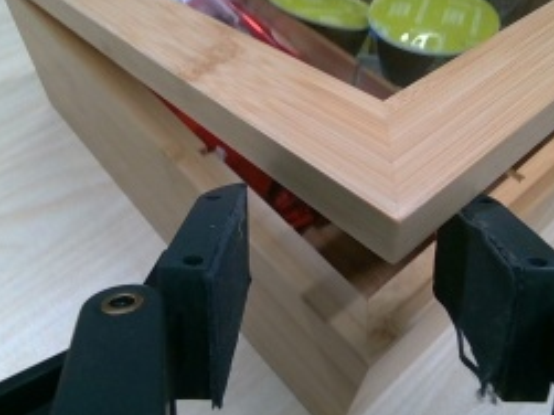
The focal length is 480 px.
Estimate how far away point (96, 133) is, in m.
0.213
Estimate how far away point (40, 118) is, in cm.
26.0
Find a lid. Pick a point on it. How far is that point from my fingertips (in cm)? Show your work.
Where the fingertips would meet: pixel (345, 232), depth: about 11.4 cm
Lid: pixel (433, 18), depth: about 19.2 cm
Ahead = object depth - fingertip depth = 19.2 - 11.4 = 7.8 cm
Right of the fingertips: about 4.2 cm
Down from the fingertips: about -8.1 cm
Total distance = sqrt(ahead^2 + right^2 + down^2) = sqrt(7.8^2 + 4.2^2 + (-8.1)^2) = 12.0 cm
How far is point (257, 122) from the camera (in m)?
0.093
